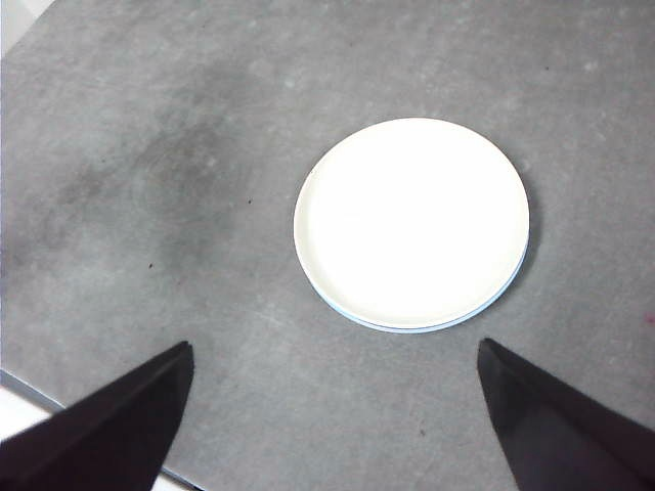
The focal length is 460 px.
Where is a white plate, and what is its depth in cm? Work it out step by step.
Location: (412, 219)
Opposite edges: (294, 225), (528, 225)
Span in the image = 528 - 294 = 234 px
Actual span ≈ 21.0 cm
Depth = focal length × actual span / span in the image = 460 × 21.0 / 234 = 41.3 cm
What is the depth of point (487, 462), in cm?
33.4
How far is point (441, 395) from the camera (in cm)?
36.1
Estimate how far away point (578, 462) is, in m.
0.080
